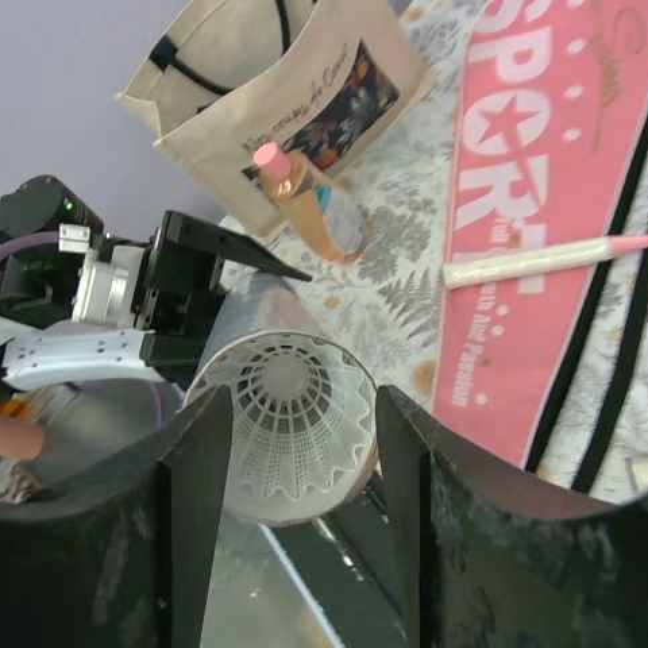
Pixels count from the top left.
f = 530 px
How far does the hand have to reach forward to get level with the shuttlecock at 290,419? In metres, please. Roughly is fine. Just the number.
0.02

